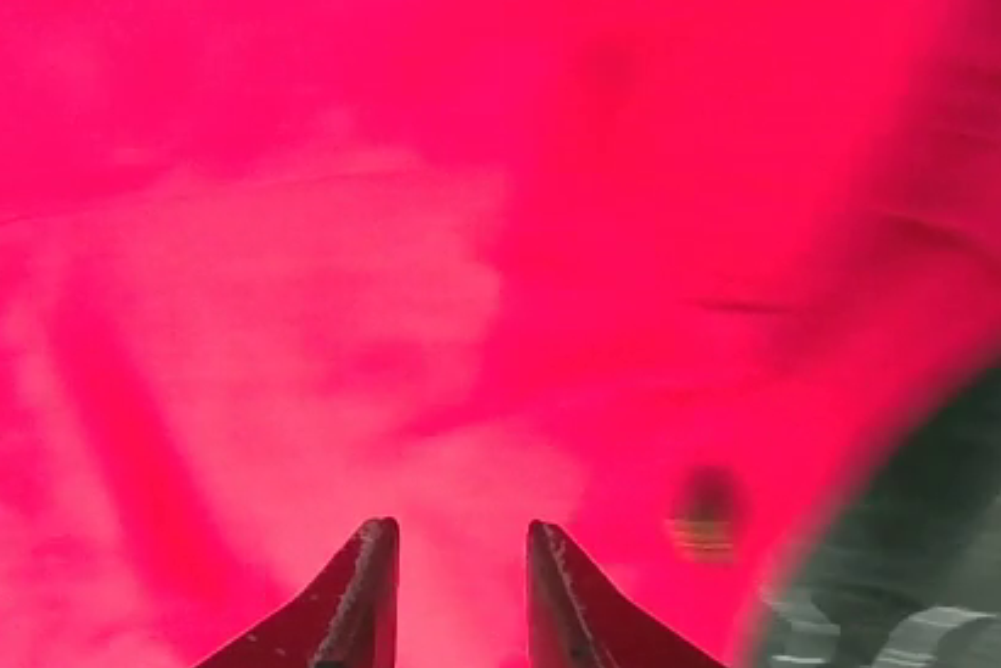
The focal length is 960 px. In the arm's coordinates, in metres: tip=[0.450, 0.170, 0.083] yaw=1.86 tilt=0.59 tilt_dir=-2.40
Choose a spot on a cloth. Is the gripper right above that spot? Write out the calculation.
Cloth: pixel (176, 206)
Where the gripper would land: (547, 406)
Offset right in the picture ≈ -0.087 m
Offset up in the picture ≈ 0.041 m
Picture right, in the arm's axes = (cos(yaw), sin(yaw)) = (cos(1.86), sin(1.86)) = (-0.285, 0.958)
Picture up, in the arm's axes = (-sin(yaw), cos(yaw)) = (-0.958, -0.285)
Move = offset right * picture right + offset up * picture up = -0.087 * (-0.285, 0.958) + 0.041 * (-0.958, -0.285) = (-0.014, -0.095) m
New position = tip + move = (0.450, 0.170) + (-0.014, -0.095) = (0.436, 0.075) m
Length of the move = sqrt((-0.014)^2 + (-0.095)^2) = 0.096 m
Lined up (within 0.02 m)? 0.096 >= 0.02, so no
